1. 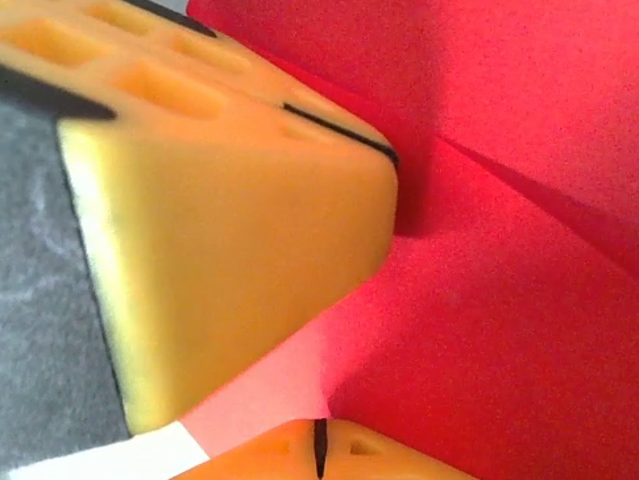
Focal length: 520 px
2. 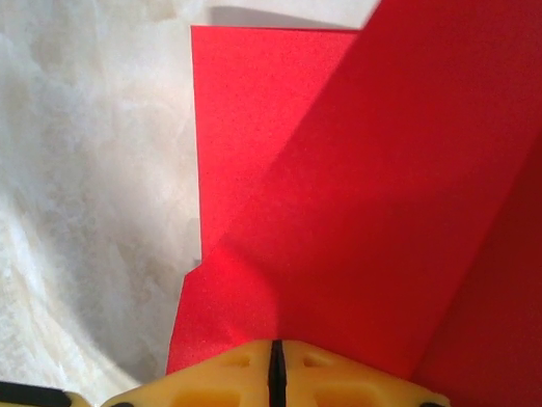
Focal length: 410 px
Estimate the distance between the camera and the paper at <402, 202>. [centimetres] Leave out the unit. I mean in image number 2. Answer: 6.6
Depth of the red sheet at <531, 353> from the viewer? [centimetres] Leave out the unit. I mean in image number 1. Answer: 6.3
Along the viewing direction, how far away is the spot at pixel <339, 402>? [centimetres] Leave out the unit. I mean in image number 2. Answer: 7.1
